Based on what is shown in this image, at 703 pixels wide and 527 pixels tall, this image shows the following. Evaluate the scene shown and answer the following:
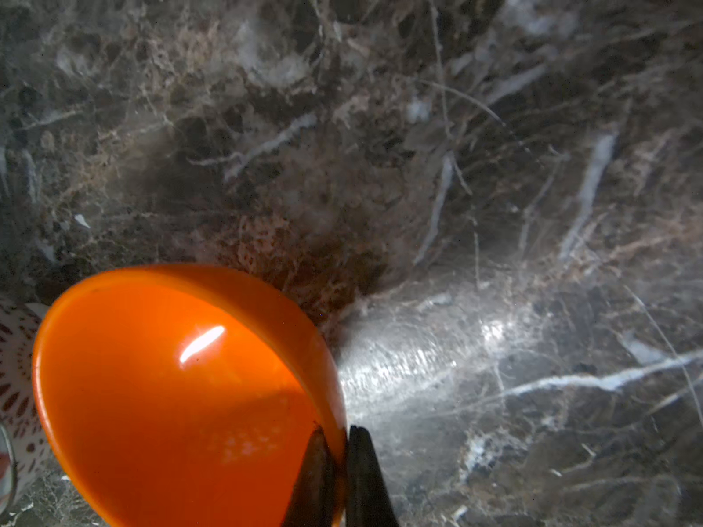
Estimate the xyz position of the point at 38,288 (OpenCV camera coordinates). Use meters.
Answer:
(-0.177, 0.013, 0.157)

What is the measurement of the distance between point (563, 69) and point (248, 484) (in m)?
0.19

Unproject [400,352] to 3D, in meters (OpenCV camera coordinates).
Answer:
(0.022, 0.039, 0.141)

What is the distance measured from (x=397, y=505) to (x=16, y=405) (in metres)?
0.18

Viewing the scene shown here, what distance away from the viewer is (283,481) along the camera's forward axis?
0.394 feet

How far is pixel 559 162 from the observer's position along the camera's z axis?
0.377 feet

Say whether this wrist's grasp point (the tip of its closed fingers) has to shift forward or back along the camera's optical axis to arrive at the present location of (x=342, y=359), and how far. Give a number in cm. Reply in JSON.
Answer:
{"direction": "forward", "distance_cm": 5.1}

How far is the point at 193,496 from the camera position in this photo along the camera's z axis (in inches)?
4.63

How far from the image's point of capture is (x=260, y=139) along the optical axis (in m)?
0.12

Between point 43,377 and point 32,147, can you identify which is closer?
point 43,377

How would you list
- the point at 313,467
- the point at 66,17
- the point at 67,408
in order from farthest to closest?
the point at 66,17 → the point at 67,408 → the point at 313,467

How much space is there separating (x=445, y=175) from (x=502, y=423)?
4.40 inches

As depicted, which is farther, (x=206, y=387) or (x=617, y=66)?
(x=206, y=387)

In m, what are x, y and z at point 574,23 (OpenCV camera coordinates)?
(0.074, -0.074, 0.105)

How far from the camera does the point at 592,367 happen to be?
0.13 metres

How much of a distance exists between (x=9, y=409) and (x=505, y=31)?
0.738 feet

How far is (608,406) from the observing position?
0.444 feet

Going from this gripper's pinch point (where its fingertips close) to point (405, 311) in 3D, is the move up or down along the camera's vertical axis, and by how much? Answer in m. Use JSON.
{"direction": "up", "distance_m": 0.032}

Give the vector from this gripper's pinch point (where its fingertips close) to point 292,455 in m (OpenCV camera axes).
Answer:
(-0.021, 0.025, 0.031)

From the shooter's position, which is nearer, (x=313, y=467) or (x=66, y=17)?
(x=313, y=467)

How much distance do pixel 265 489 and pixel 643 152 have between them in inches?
7.36

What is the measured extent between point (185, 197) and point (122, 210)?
1.41 inches

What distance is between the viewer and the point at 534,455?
0.15m

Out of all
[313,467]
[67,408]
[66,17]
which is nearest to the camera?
[313,467]

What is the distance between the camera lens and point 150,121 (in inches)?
5.04

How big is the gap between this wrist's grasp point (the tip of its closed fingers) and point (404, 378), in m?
0.06

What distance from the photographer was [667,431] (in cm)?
13.5
